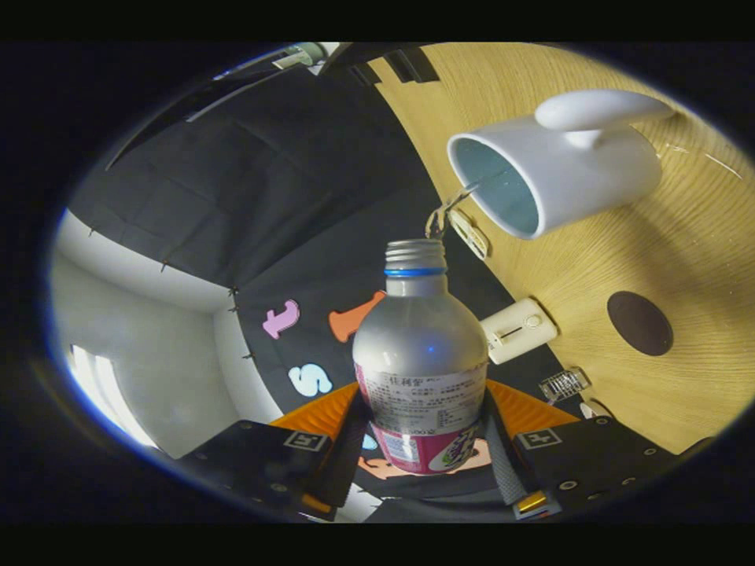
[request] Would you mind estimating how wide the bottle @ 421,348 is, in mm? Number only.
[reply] 58
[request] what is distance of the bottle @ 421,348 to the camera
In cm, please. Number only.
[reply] 10
